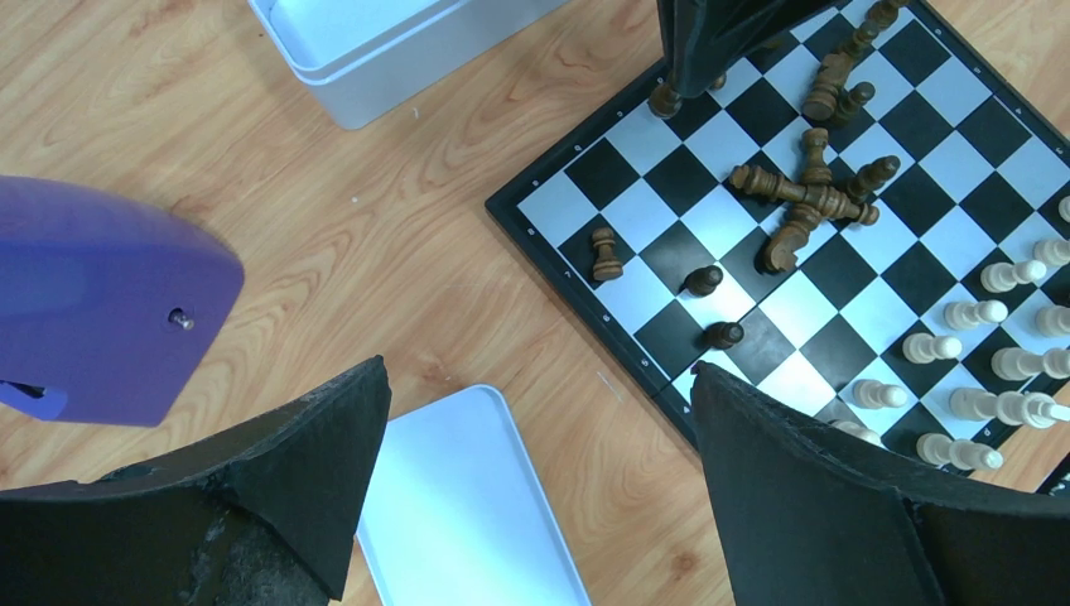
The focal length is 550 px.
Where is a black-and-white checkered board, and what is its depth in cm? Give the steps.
Position in the image: (634, 176)
Edges: (655, 399), (1010, 90)
Size in the image = √((1010 − 655)² + (399 − 90)²) = 471 px
Actual size ≈ 27.6 cm
Distance = focal length × actual size ÷ size in the image = 550 × 27.6 ÷ 471 = 32.2 cm
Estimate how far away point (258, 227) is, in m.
0.321
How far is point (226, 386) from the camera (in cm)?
31.0
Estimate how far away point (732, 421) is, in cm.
11.9
